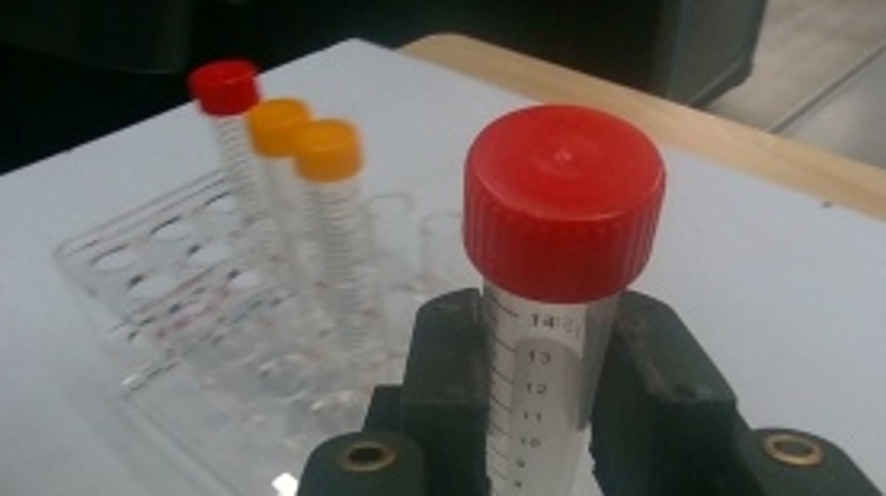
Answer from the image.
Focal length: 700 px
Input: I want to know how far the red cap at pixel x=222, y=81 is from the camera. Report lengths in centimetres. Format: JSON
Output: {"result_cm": 22.1}
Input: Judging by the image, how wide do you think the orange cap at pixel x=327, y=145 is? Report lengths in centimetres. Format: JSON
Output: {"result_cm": 1.9}
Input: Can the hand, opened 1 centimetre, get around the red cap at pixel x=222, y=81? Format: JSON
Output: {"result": false}
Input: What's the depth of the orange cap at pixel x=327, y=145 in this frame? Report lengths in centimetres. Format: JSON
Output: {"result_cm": 20.2}
